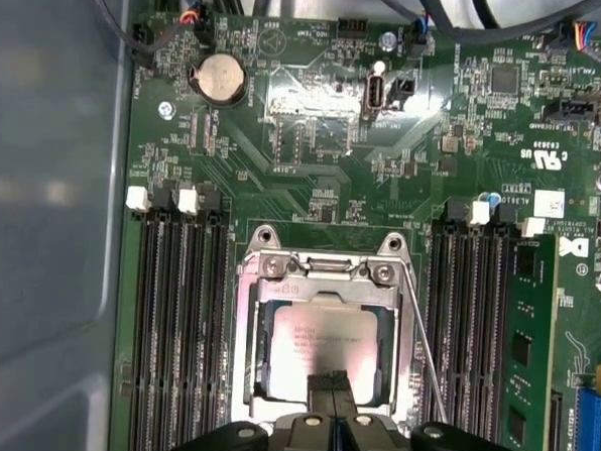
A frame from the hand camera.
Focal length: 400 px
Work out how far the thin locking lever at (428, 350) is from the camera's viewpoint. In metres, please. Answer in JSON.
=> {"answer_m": 0.168}
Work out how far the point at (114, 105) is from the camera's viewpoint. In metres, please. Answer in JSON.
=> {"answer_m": 0.168}
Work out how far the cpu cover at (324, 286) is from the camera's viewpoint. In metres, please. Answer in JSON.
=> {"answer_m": 0.165}
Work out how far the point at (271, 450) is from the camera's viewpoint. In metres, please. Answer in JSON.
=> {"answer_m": 0.103}
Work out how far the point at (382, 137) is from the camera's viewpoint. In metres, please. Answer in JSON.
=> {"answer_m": 0.173}
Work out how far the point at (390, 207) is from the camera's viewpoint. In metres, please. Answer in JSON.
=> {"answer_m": 0.172}
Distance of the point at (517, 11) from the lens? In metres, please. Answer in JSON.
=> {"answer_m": 0.186}
